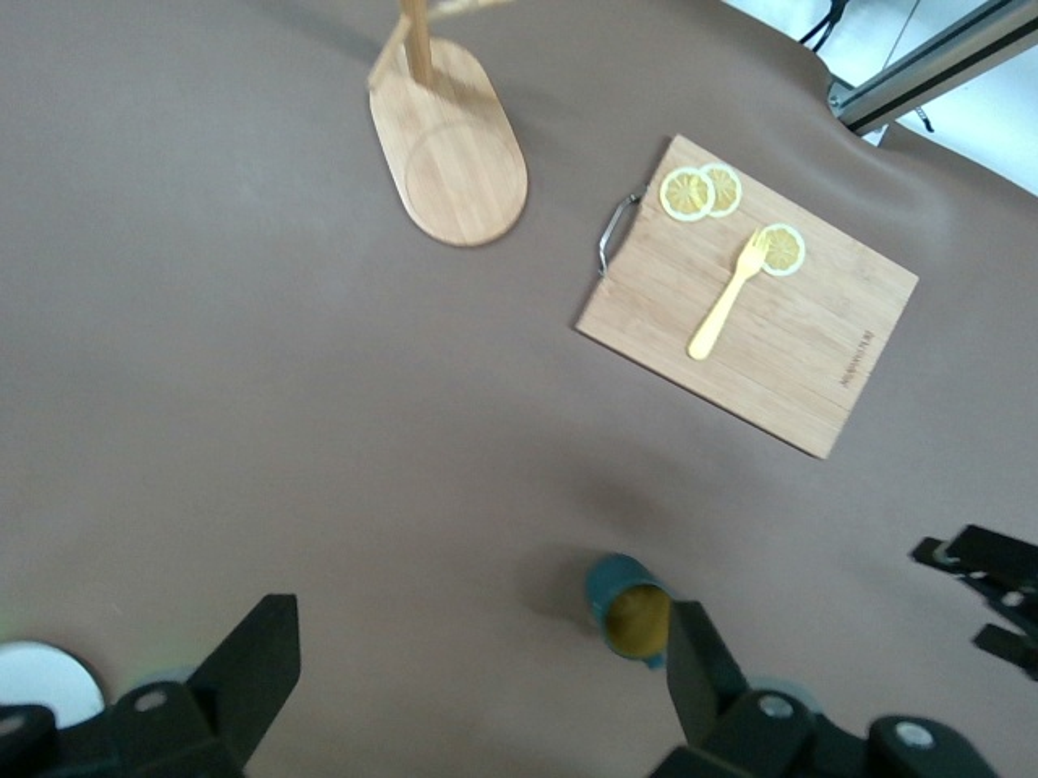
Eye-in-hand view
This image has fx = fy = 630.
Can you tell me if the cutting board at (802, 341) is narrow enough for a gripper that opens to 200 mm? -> No
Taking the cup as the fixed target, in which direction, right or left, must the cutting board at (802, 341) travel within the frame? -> left
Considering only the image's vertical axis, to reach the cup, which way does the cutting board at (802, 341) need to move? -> down
